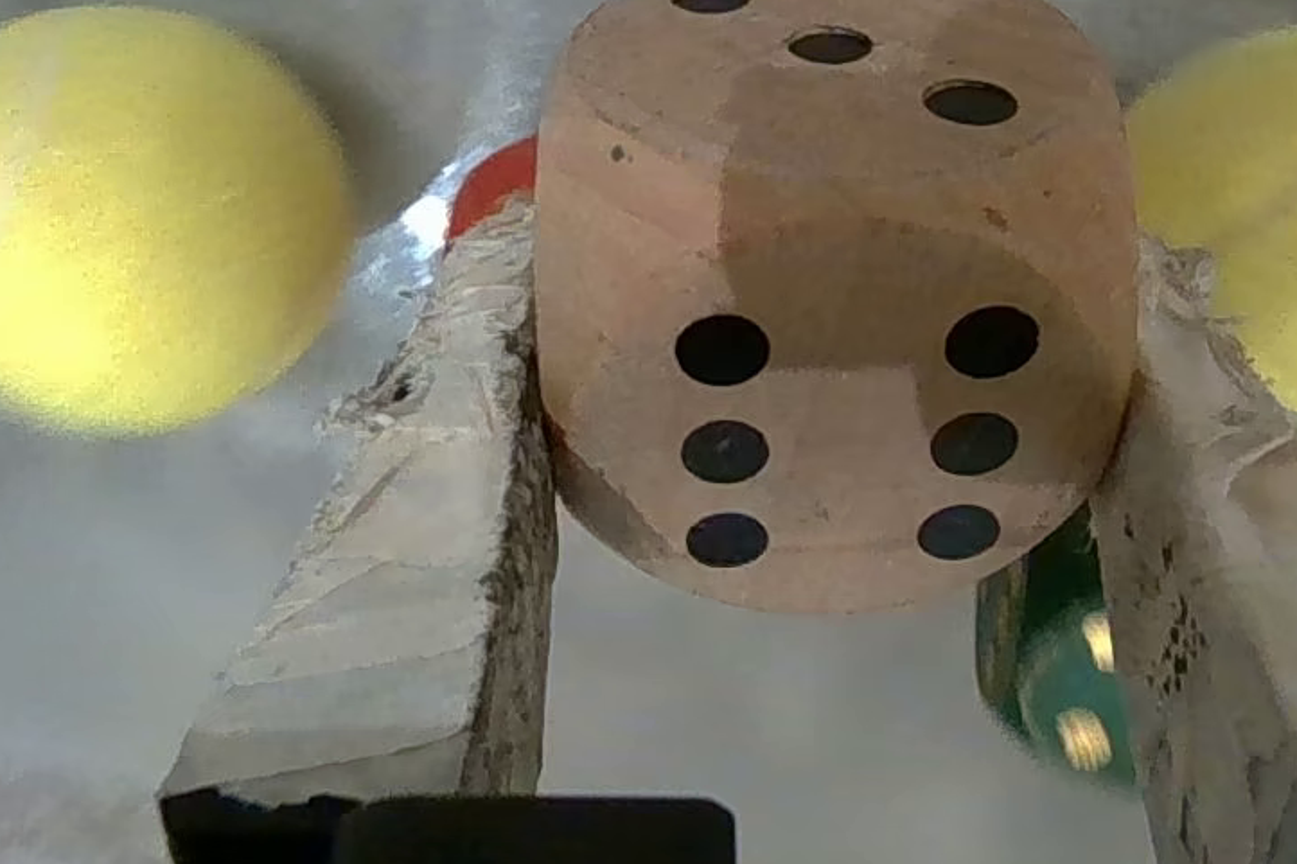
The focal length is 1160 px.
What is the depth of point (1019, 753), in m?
0.254
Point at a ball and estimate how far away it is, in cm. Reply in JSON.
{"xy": [110, 214], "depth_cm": 15.5}
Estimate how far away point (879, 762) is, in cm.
26.4
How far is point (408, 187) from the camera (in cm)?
20.7
